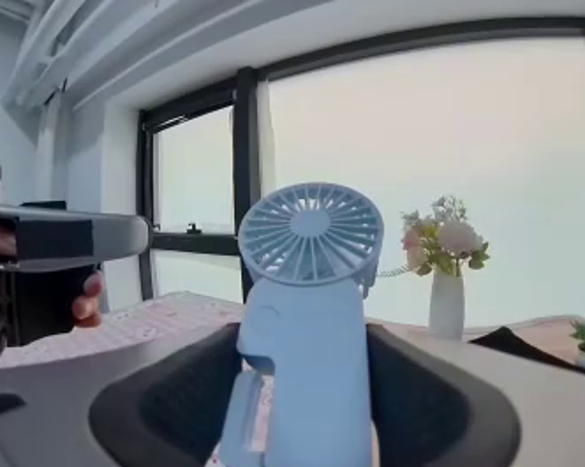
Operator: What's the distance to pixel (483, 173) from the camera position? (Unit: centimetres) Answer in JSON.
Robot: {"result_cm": 87.1}
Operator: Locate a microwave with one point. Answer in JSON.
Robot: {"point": null}
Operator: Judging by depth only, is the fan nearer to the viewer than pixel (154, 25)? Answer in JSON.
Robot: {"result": true}
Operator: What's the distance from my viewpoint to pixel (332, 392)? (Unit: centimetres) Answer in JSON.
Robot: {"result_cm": 7.9}
